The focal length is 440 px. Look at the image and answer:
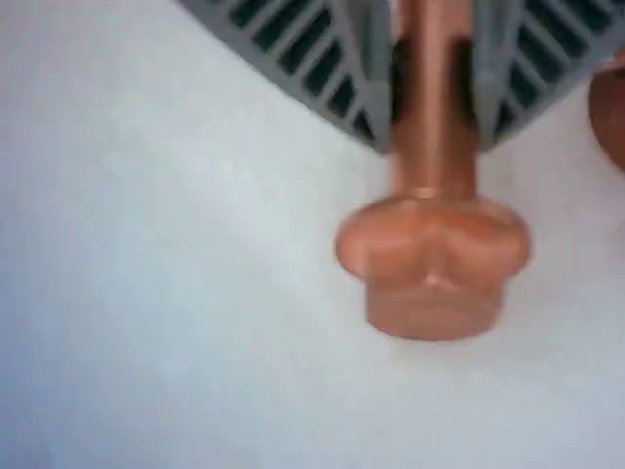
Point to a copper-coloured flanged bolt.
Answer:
(432,254)

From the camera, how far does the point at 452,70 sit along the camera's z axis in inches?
3.36

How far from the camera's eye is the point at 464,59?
0.086 m
